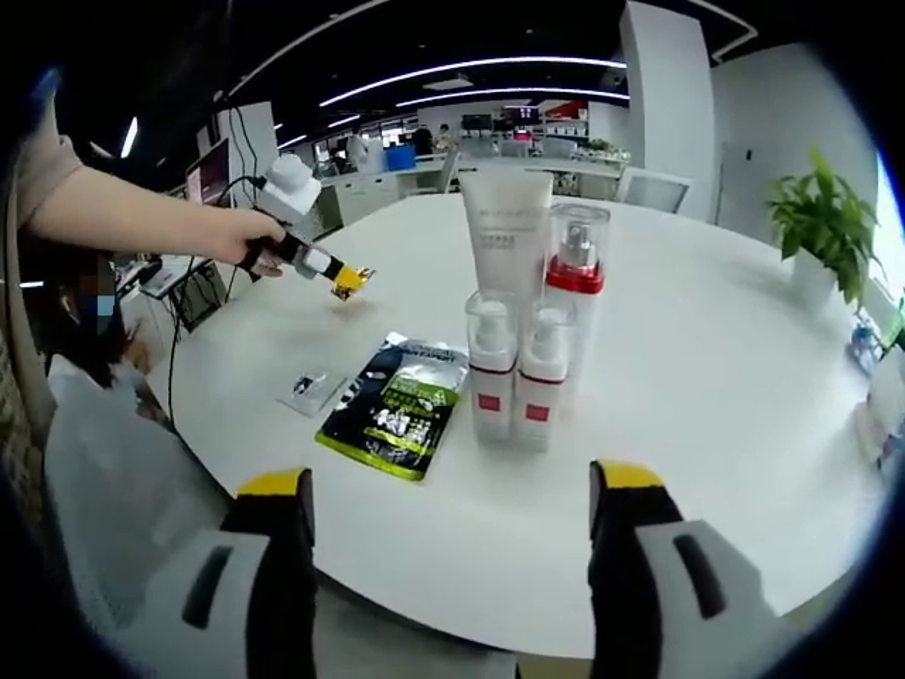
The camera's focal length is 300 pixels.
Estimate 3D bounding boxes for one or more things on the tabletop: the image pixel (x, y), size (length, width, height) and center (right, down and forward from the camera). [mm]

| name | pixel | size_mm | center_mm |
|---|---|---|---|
| white squeeze tube | [542, 374] | [29, 26, 118] | [56, 37, 186] |
| white squeeze tube | [492, 343] | [28, 27, 120] | [27, 31, 197] |

